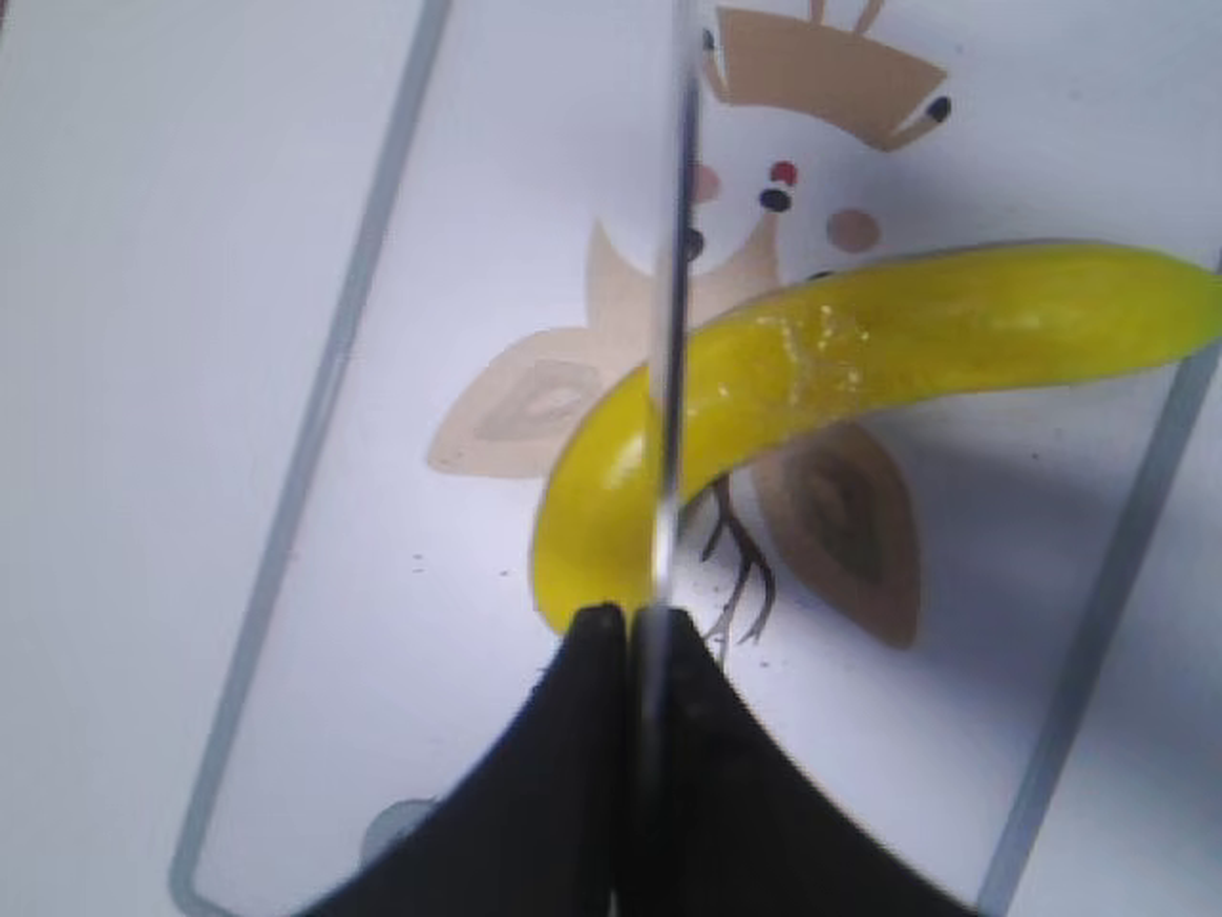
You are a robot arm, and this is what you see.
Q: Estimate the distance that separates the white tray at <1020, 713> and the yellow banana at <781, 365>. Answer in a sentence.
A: A straight line from the white tray at <1020, 713> to the yellow banana at <781, 365> would be 11.4 centimetres long.
